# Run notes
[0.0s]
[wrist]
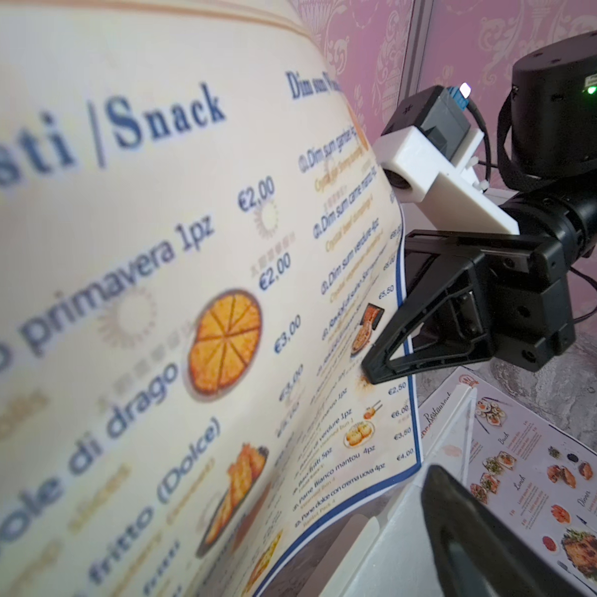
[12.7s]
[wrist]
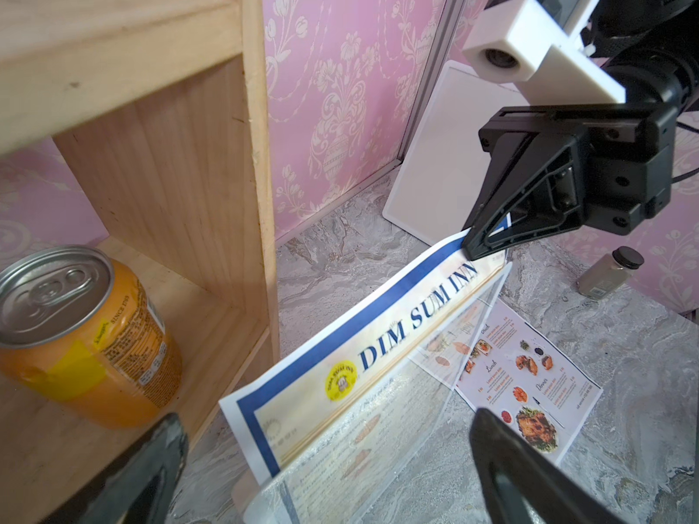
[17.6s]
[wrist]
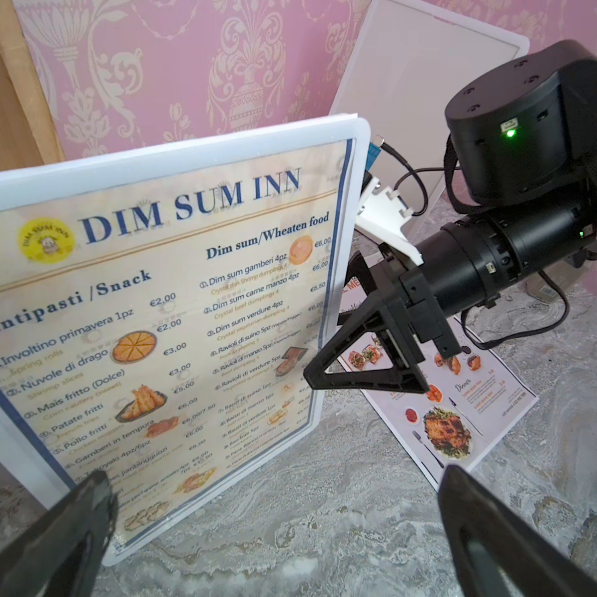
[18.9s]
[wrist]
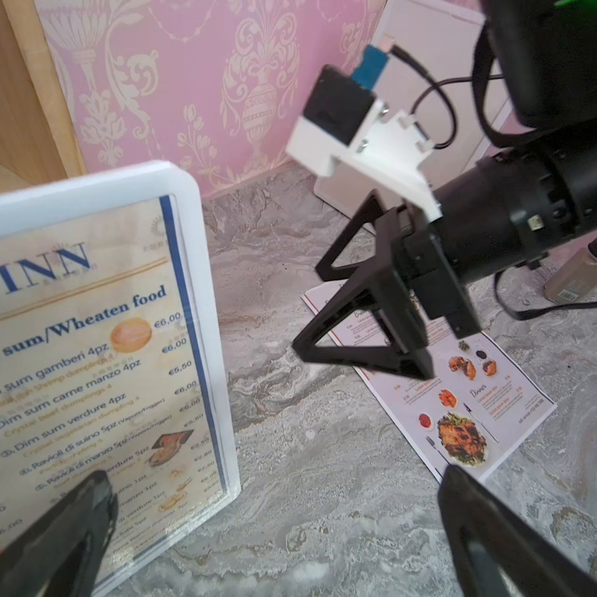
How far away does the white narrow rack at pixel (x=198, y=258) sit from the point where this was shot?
15.9 cm

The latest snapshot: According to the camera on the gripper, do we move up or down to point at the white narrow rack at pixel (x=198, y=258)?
Up

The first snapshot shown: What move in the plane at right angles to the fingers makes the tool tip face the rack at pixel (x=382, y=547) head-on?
Right: 6.6 cm, down: 13.9 cm

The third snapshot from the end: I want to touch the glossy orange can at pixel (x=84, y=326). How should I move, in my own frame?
Left: 10.9 cm, up: 0.3 cm, forward: 4.2 cm

